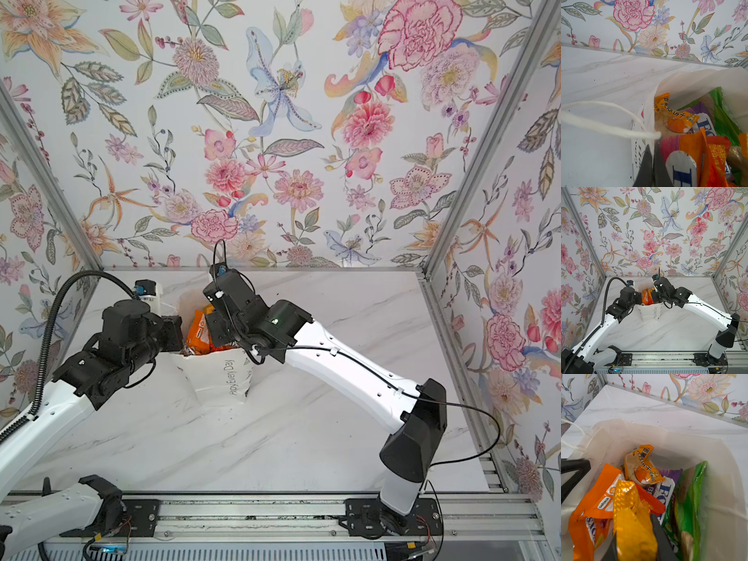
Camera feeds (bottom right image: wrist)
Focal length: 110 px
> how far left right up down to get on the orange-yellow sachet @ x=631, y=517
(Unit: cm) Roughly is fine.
0 left / 2 up
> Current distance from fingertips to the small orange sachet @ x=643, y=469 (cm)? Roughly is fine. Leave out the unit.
11
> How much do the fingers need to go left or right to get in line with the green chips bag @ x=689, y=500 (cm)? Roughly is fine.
8 right
